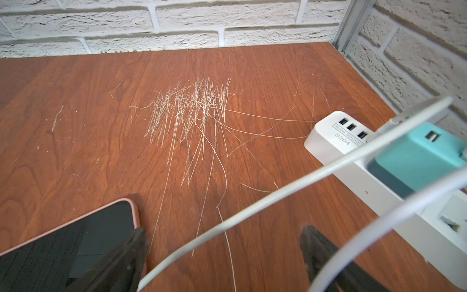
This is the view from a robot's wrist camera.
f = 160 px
Left or right: where is the phone relative to the jaws?
=> left
Along the gripper's pointing direction, how far is the fingertip plane from the phone in centimeters?
=> 1.6
